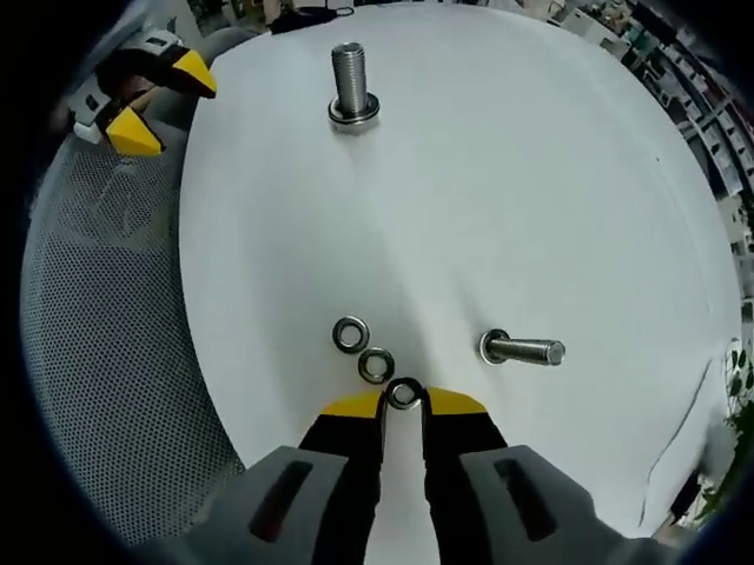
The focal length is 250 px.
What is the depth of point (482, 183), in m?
0.150
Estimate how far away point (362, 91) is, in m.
0.125
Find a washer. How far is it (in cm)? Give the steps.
Position in the image: (349, 320)
Opposite edges: (332, 334), (369, 334)
Size in pixels = 369 - 332 = 37 px
True size ≈ 2.0 cm
Depth = focal length × true size / size in pixels = 250 × 2.0 / 37 = 13.5 cm
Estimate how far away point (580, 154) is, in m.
0.162
